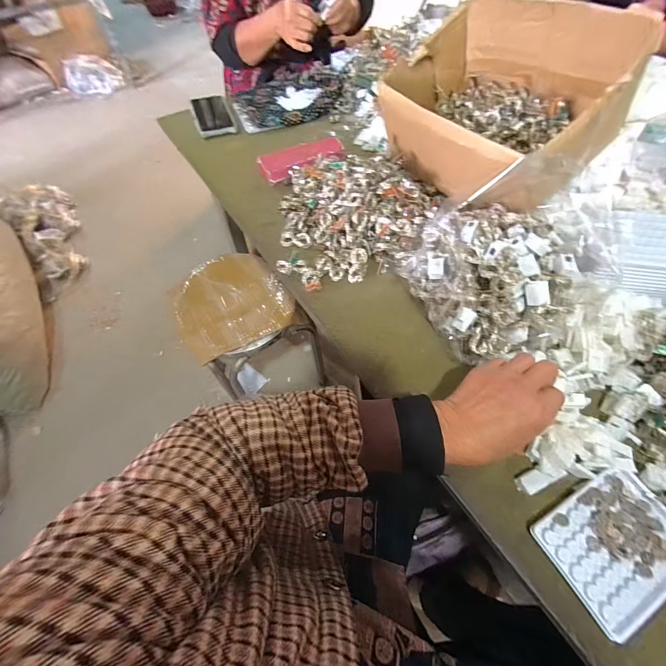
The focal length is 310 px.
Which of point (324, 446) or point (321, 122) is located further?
point (321, 122)

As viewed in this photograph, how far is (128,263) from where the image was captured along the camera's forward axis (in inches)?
53.00

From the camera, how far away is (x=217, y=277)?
787mm

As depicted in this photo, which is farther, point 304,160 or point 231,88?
point 231,88

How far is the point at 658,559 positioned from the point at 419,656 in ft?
0.781

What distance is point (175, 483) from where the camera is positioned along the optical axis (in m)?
0.217

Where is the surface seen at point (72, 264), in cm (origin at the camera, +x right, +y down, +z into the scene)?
(-112.5, -29.7, 136.1)

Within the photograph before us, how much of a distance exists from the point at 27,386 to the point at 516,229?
4.743 ft

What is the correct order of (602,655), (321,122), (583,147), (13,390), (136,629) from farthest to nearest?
1. (13,390)
2. (321,122)
3. (583,147)
4. (602,655)
5. (136,629)

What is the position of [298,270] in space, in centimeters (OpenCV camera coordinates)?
(-5.3, -9.4, 47.5)

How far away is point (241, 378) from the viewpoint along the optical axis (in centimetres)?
113.1

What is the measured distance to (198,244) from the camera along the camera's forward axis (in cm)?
146.6

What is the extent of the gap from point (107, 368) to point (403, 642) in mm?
1348

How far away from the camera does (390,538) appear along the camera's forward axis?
471mm

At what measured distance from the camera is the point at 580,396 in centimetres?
33.7

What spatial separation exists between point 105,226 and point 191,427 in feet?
5.111

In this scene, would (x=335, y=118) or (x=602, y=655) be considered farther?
(x=335, y=118)

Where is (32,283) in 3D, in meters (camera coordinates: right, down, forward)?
(-1.164, -0.194, 1.220)

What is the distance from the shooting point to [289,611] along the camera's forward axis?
0.220 m

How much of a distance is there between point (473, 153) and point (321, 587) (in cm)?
51.1

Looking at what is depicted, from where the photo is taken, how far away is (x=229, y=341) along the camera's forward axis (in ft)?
2.289

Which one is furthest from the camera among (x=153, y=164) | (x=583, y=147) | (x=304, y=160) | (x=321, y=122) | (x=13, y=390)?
(x=153, y=164)

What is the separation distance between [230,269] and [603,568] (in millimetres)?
814
